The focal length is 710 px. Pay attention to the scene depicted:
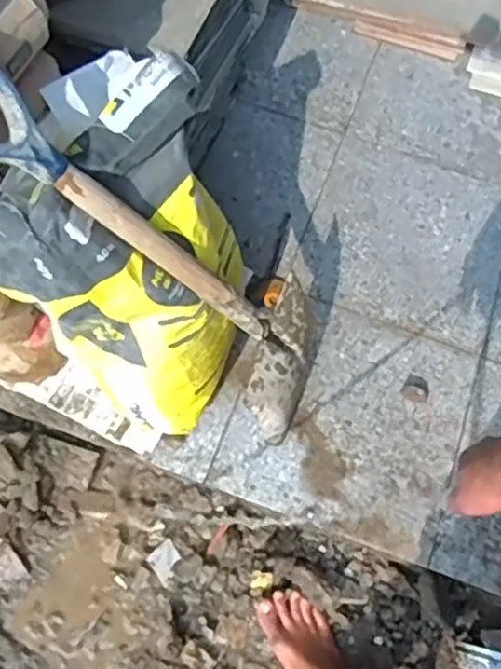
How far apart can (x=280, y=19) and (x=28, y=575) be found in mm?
1227

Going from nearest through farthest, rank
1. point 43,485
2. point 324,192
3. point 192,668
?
point 192,668 → point 43,485 → point 324,192

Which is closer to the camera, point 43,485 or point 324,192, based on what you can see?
point 43,485

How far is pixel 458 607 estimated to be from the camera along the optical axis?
4.021ft

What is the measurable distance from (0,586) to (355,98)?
3.796 feet

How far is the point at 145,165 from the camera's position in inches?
34.90

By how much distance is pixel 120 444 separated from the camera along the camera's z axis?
1.250 metres

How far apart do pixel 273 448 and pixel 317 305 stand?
282mm

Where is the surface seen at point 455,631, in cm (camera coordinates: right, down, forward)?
(33.3, 47.9, 116.6)

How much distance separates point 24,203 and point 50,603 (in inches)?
26.58

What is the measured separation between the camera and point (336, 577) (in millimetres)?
1194

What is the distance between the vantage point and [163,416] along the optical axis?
1.134 metres

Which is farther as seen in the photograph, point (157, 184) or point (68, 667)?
point (68, 667)

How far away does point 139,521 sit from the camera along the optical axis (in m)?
1.220

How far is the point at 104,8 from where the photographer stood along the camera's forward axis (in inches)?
44.45

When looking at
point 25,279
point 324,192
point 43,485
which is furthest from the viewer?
point 324,192

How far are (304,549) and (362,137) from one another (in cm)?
83.3

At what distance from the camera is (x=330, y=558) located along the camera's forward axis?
3.976ft

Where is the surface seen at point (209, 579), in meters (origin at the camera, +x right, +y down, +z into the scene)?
(-0.066, 0.396, 1.187)

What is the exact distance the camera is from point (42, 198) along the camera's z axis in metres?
0.808

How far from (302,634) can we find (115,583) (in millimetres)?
313

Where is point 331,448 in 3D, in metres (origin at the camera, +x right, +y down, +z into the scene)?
(0.142, 0.196, 1.237)

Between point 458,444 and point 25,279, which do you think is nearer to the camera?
point 25,279
